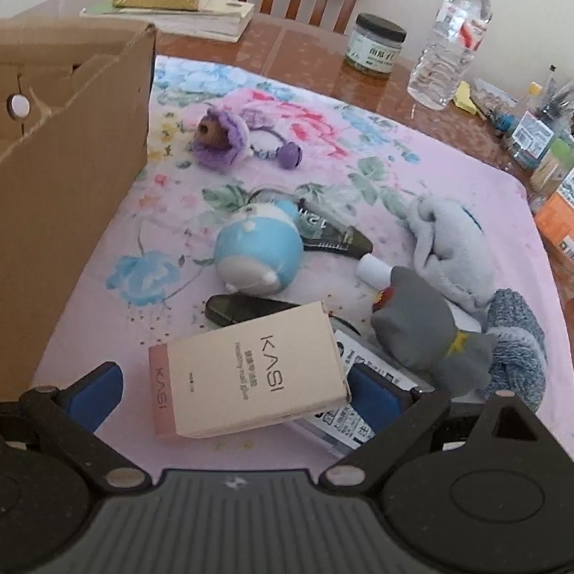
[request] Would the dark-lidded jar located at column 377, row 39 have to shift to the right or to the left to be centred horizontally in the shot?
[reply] left
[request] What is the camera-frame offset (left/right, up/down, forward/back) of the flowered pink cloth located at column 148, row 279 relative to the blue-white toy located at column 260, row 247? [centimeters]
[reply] left by 5.9; down by 1.5; forward by 2.8
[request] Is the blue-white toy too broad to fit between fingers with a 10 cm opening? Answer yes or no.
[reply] No
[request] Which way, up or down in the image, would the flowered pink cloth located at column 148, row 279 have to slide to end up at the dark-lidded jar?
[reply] up
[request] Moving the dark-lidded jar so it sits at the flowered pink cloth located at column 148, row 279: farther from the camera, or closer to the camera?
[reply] closer
